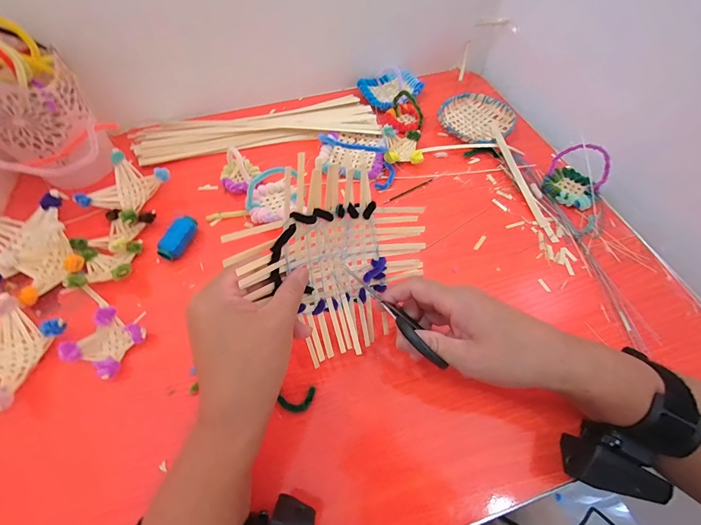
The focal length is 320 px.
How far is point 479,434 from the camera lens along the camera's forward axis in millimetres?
285

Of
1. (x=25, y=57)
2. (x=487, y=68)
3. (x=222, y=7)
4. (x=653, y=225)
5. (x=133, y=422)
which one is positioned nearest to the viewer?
(x=25, y=57)

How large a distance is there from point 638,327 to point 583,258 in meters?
0.087

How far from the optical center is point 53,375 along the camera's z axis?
0.330 metres

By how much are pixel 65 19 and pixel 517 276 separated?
72.9cm

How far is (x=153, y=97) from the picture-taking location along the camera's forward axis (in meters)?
0.557

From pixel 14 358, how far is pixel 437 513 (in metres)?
0.414

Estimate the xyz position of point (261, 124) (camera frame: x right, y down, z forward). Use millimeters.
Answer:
(-133, -207, 481)

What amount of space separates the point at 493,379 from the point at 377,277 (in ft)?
0.410

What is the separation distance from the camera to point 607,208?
0.413m

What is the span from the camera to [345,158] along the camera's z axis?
0.460 metres

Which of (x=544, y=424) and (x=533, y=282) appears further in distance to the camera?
(x=533, y=282)

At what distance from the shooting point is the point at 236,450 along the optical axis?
0.620ft

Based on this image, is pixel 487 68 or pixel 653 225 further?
pixel 487 68

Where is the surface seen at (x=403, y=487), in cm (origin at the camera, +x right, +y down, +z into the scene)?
(4.3, 18.2, 26.0)

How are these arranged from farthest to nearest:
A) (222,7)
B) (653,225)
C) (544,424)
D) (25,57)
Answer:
(222,7) → (653,225) → (25,57) → (544,424)

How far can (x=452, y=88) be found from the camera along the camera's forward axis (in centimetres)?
56.6

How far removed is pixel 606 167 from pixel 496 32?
1.100 feet

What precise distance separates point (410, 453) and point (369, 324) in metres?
0.113

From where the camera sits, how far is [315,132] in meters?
0.472

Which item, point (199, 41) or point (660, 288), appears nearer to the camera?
point (660, 288)

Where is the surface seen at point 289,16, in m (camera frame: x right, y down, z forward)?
(-0.102, -0.411, 0.534)

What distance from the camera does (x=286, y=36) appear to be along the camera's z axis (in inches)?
21.66
